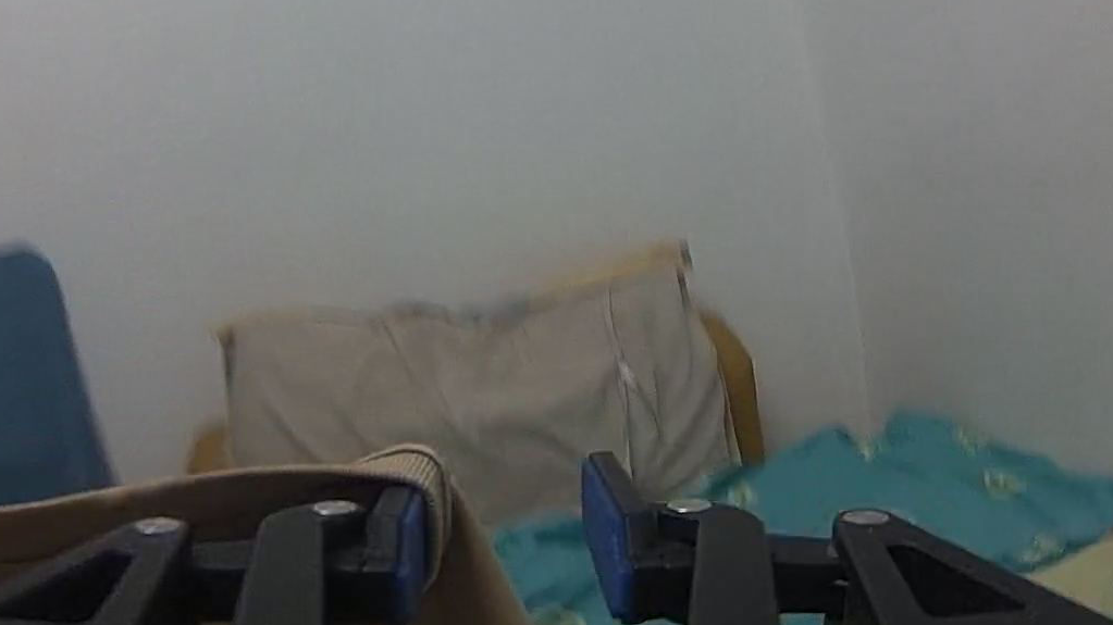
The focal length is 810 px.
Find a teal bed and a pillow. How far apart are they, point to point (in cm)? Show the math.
Teal bed: at (873, 487), depth ≈ 90.5 cm
Pillow: at (481, 376), depth ≈ 107.4 cm
Difference across the image ≈ 50.3 cm
Depth difference = 107.4 - 90.5 = 16.9 cm
Distance = √(difference across the image² + depth difference²) = √(50.3² + 16.9²) = 53.1 cm
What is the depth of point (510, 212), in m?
1.231
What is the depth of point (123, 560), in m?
0.081
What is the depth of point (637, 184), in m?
1.244
